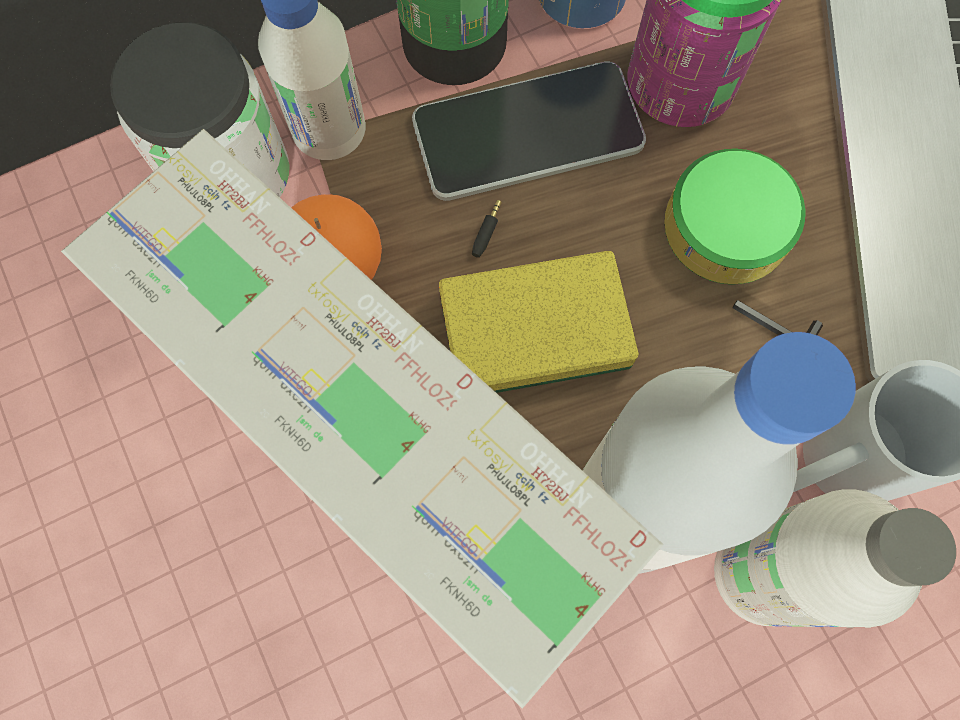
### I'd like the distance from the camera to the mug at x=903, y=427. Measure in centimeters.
54.1 cm

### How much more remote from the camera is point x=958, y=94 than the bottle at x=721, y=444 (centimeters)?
31.7 cm

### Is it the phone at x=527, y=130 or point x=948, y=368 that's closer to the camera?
Point x=948, y=368

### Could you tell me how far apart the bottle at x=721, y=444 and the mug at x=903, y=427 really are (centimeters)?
30.7 cm

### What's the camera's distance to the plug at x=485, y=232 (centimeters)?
58.4 cm

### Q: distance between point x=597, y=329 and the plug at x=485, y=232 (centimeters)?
10.2 cm

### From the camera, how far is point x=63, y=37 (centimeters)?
92.2 cm

